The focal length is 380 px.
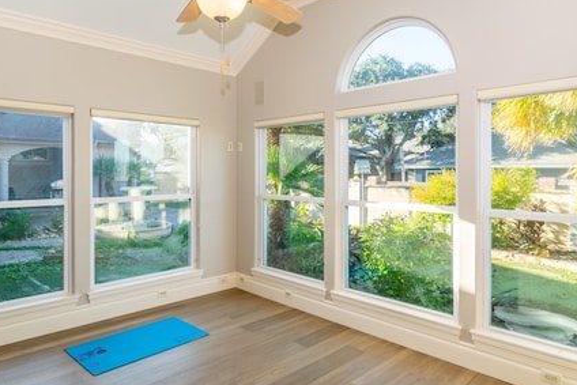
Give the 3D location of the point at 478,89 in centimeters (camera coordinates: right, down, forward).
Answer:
(148, -81, 293)

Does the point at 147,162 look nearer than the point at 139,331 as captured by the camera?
No

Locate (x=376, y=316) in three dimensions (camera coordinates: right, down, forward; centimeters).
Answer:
(85, 118, 372)

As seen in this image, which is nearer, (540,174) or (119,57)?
(540,174)

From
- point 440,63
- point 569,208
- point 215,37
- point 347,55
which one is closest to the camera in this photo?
point 569,208

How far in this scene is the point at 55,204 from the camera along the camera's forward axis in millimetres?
3941

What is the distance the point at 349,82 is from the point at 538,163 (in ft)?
6.22

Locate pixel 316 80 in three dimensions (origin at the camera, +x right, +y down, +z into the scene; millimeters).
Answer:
(306, -1212, 4101)

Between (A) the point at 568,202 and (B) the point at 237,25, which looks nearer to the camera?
(A) the point at 568,202

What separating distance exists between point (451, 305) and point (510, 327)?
47cm

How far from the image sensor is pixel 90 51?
13.0 feet

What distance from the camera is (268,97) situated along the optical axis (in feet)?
15.3

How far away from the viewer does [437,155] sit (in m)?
3.31

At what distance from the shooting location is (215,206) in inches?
200

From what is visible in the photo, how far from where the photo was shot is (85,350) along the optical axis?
346 cm

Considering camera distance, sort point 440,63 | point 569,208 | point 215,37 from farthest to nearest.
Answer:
point 215,37
point 440,63
point 569,208

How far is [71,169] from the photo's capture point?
157 inches

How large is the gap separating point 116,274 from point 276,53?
123 inches

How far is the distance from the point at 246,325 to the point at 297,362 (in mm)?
905

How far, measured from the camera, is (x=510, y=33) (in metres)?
2.74

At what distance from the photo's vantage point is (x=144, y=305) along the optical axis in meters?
4.46

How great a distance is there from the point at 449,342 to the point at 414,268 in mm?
676

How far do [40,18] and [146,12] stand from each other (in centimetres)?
94
